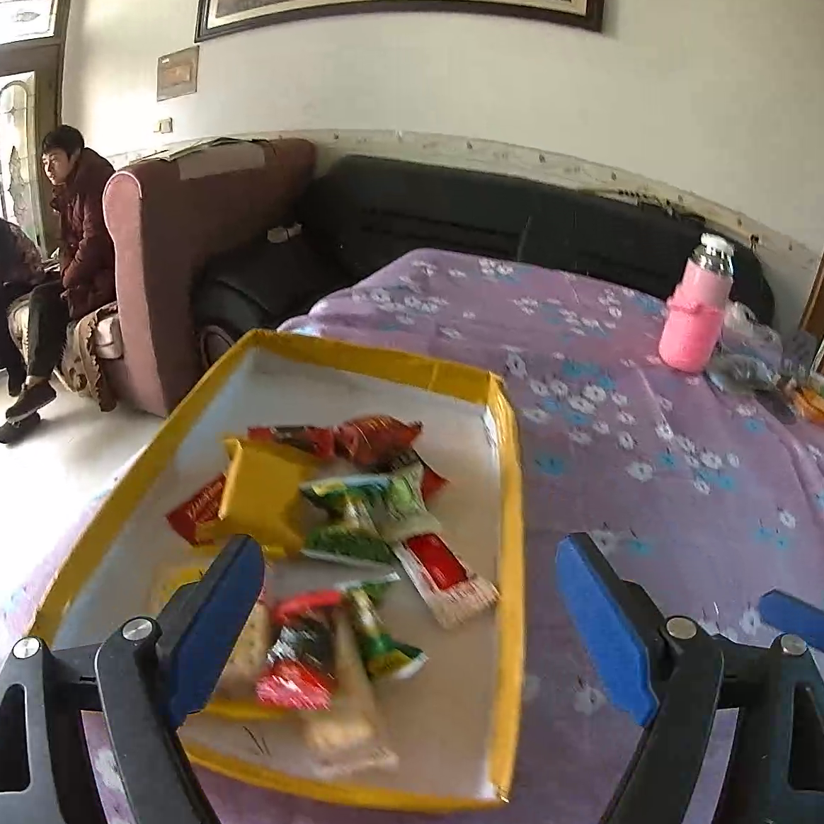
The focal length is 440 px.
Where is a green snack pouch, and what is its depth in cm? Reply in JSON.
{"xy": [350, 539], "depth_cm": 24.0}
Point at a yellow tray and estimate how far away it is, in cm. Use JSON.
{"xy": [451, 721], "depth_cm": 17.6}
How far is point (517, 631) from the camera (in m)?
0.186
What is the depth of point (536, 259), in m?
1.442
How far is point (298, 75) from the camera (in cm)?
147.6
